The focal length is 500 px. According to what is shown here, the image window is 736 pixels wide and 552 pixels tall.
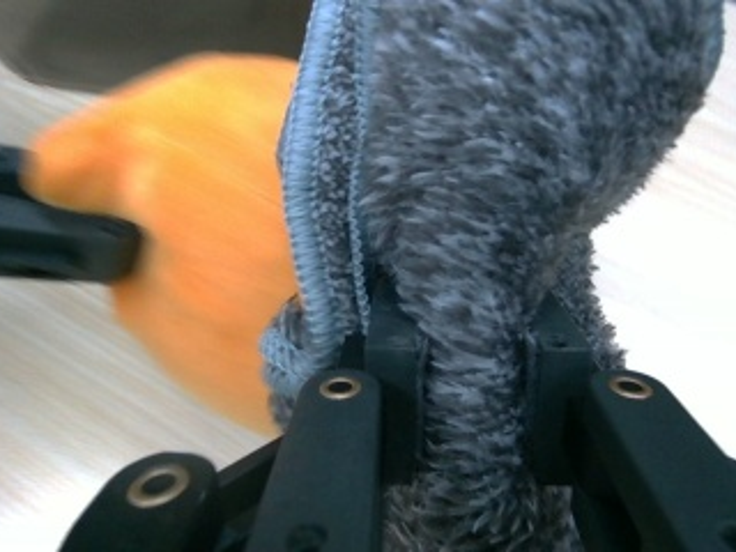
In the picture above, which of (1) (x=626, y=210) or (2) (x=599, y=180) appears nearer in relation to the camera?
(2) (x=599, y=180)

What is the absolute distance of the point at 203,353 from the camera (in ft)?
0.401

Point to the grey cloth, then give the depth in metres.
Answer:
(479, 182), 0.072 metres

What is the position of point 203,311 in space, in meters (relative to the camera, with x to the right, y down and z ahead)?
(-0.036, 0.008, 0.113)

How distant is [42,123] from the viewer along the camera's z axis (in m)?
0.280

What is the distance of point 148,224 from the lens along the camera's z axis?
11.5 centimetres

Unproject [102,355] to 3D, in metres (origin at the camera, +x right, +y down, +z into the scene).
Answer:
(-0.111, 0.034, 0.221)

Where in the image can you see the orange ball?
(203, 231)

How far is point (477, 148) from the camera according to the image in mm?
71

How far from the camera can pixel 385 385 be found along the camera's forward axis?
2.92 inches

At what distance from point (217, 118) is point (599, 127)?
78 mm

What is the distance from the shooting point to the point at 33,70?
28.7 cm

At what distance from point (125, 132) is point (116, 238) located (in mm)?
23

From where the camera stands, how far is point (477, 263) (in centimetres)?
7.4

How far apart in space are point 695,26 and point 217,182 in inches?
3.42

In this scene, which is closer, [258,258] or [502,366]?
[502,366]

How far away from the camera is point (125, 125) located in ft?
0.370

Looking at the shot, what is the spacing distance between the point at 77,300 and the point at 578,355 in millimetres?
227

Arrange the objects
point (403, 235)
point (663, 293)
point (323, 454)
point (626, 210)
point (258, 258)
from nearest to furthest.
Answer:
1. point (323, 454)
2. point (403, 235)
3. point (258, 258)
4. point (663, 293)
5. point (626, 210)
